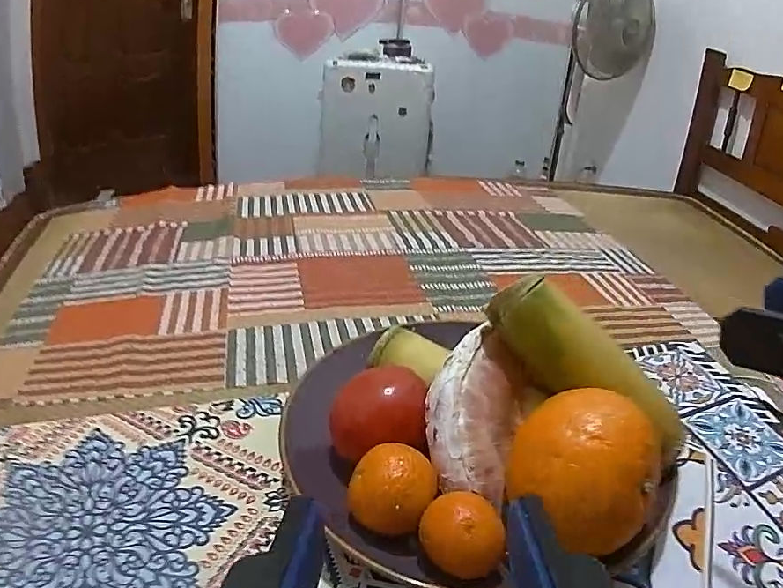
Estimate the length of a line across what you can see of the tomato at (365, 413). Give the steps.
Physical size ≈ 4.2 cm
Endpoints: (329, 419), (425, 405)
Size in the image = √((425 - 329)² + (419 - 405)²) = 97 px
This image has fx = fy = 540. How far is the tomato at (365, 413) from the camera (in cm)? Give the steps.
Depth = focal length · physical size / size in the image = 540 · 4.2 / 97 = 23.4 cm
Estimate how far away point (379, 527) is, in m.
0.202
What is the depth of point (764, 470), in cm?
27.9
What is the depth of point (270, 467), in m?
0.260
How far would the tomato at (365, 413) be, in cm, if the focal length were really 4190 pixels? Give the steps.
Depth = focal length · physical size / size in the image = 4190 · 4.2 / 97 = 181.4 cm
